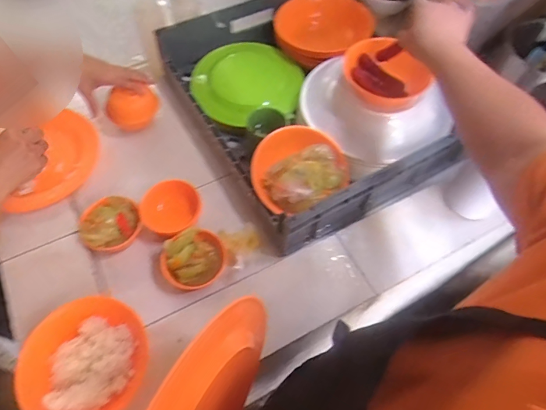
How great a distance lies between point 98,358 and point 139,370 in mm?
61

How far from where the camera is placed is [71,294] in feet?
2.119

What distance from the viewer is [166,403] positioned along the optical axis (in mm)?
332

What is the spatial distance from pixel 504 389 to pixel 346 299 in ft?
1.457

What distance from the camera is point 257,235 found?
2.381 ft

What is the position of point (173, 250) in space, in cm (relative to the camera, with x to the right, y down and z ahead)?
(-16.6, 7.5, 64.8)

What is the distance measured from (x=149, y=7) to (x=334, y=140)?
20.93 inches

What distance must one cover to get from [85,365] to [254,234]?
338 millimetres

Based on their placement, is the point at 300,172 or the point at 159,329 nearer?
the point at 159,329

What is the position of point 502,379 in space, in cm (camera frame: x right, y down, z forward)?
(13.7, 10.4, 23.2)

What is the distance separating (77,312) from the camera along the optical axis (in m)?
0.559

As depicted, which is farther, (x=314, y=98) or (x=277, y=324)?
(x=314, y=98)

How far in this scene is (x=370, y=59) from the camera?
73.9 cm

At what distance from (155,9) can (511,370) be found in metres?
0.950

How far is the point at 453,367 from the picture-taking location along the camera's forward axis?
262 millimetres

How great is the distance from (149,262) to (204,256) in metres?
0.117

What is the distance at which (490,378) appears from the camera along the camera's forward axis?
9.35 inches

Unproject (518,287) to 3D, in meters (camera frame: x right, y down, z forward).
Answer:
(0.179, 0.060, 0.284)

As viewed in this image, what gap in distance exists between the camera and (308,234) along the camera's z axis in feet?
2.275

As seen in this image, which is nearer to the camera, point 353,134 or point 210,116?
point 353,134

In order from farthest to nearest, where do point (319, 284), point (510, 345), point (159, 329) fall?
point (319, 284) → point (159, 329) → point (510, 345)

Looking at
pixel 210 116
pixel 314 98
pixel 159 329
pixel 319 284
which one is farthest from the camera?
pixel 210 116

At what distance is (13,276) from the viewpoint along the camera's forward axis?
65.5 cm
